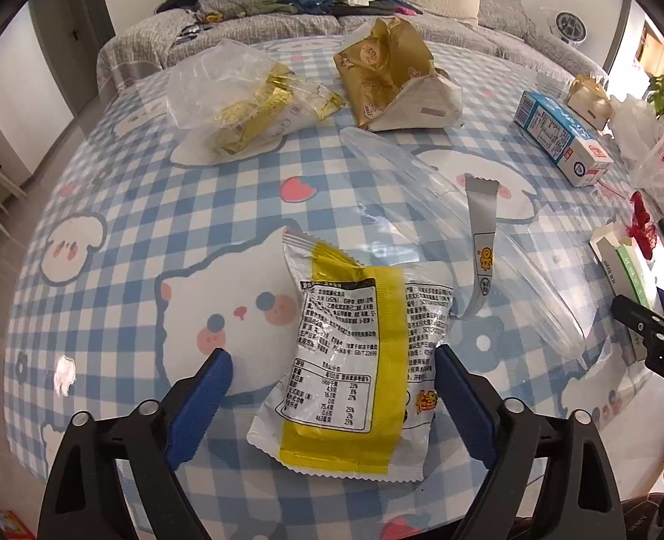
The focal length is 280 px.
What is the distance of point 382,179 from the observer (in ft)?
0.55

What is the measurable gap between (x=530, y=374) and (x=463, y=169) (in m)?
0.14

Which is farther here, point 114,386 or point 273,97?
point 273,97

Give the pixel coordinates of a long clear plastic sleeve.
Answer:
(462,219)

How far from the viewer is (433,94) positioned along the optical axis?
152 millimetres

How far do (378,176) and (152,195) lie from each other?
6.46 inches

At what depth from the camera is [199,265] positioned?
0.460 ft

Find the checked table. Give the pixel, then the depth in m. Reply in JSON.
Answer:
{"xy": [110, 300], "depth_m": 0.130}

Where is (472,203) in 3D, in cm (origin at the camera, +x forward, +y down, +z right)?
(11.2, -3.1, 6.5)

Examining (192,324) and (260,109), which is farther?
(260,109)

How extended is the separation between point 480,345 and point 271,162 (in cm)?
17.0

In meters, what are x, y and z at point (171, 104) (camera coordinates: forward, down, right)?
(0.133, -0.109, -0.104)

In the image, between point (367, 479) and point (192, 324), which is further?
point (192, 324)

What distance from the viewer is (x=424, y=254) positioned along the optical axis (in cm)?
14.2

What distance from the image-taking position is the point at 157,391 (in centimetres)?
10.7

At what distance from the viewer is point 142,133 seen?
219 mm

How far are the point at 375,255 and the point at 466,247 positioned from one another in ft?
0.18

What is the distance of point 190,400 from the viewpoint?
0.07m

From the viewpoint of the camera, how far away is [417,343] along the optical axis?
0.332ft
